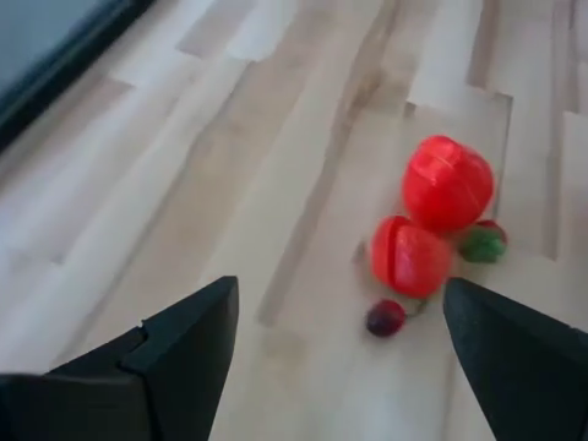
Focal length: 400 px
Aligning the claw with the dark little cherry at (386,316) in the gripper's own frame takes 3.6 centimetres to the right and 7.6 centimetres down.
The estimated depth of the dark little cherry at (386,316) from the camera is 23.4 centimetres.
